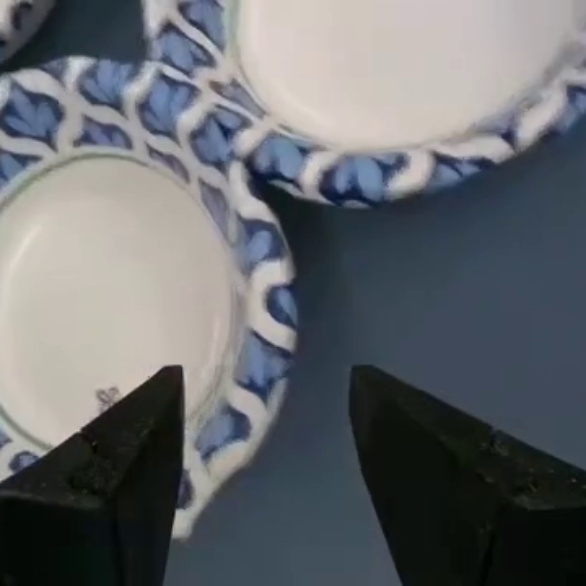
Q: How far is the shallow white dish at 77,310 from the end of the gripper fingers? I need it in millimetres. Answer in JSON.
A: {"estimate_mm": 147}
